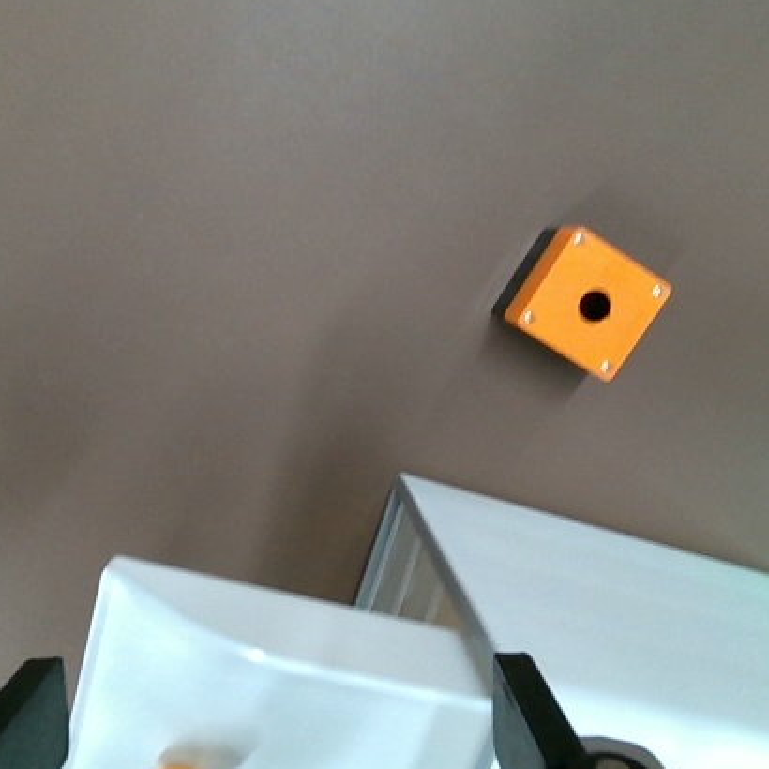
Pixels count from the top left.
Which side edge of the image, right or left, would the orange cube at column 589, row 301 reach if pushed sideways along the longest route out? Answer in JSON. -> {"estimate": "left"}
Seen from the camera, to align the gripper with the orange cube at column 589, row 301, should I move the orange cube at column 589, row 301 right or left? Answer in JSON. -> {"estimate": "left"}
